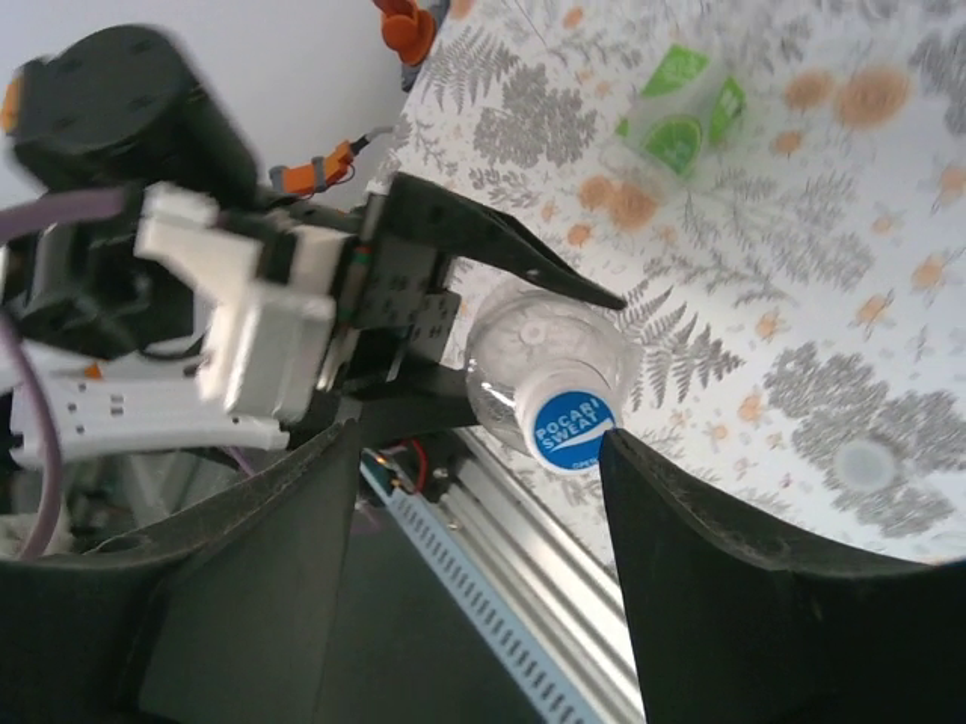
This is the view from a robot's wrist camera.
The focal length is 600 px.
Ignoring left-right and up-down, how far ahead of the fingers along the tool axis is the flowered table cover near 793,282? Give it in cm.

Around 22.1 cm.

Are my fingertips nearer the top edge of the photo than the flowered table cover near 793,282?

Nope.

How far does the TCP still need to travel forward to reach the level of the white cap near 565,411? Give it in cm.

Around 1.8 cm.

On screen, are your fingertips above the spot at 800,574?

Yep.

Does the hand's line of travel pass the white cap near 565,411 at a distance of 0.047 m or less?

Yep.

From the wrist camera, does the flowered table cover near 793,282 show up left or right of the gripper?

Right.

